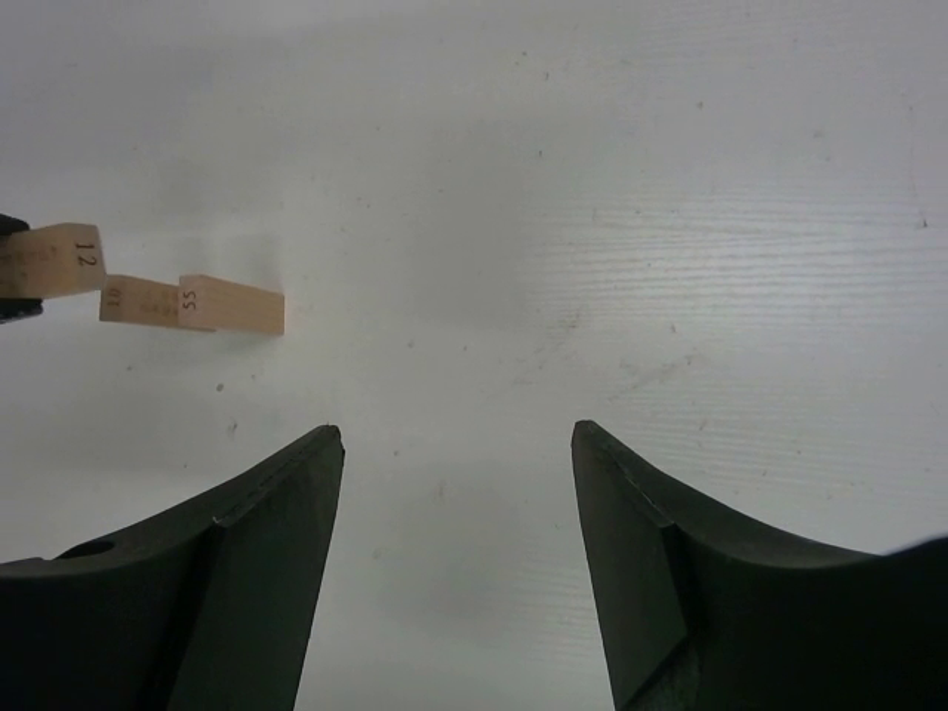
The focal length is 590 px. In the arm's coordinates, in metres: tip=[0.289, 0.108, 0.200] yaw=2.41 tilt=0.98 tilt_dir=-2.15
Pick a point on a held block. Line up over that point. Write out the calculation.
Held block: pixel (52, 258)
Spot straight below the gripper: (542, 421)
Offset right in the image: about -0.162 m
Offset up in the image: about 0.065 m
Image right, in the arm's axes = (cos(yaw), sin(yaw)) = (cos(2.41), sin(2.41)) = (-0.744, 0.668)
Image up, in the arm's axes = (-sin(yaw), cos(yaw)) = (-0.668, -0.744)
Move = offset right * image right + offset up * image up = -0.162 * (-0.744, 0.668) + 0.065 * (-0.668, -0.744) = (0.077, -0.157) m
Goal = tip + move = (0.289, 0.108) + (0.077, -0.157) = (0.366, -0.049) m
Distance to move = sqrt(0.077^2 + (-0.157)^2) = 0.175 m
Lined up before the move (within 0.02 m)? 0.175 >= 0.02, so no
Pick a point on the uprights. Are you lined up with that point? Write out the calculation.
Uprights: pixel (142, 302)
Spot straight below the gripper: (542, 421)
Offset right in the image: about -0.203 m
Offset up in the image: about 0.066 m
Image right, in the arm's axes = (cos(yaw), sin(yaw)) = (cos(2.41), sin(2.41)) = (-0.744, 0.668)
Image up, in the arm's axes = (-sin(yaw), cos(yaw)) = (-0.668, -0.744)
Move = offset right * image right + offset up * image up = -0.203 * (-0.744, 0.668) + 0.066 * (-0.668, -0.744) = (0.107, -0.185) m
Goal = tip + move = (0.289, 0.108) + (0.107, -0.185) = (0.396, -0.077) m
Distance to move = sqrt(0.107^2 + (-0.185)^2) = 0.214 m
Lined up (within 0.02 m)? 0.214 >= 0.02, so no
